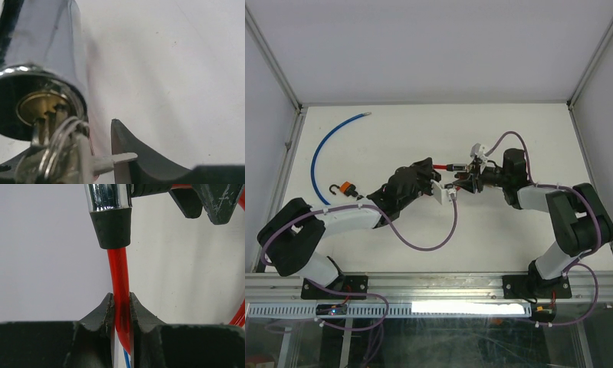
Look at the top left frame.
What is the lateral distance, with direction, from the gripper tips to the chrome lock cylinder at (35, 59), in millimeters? left: 16mm
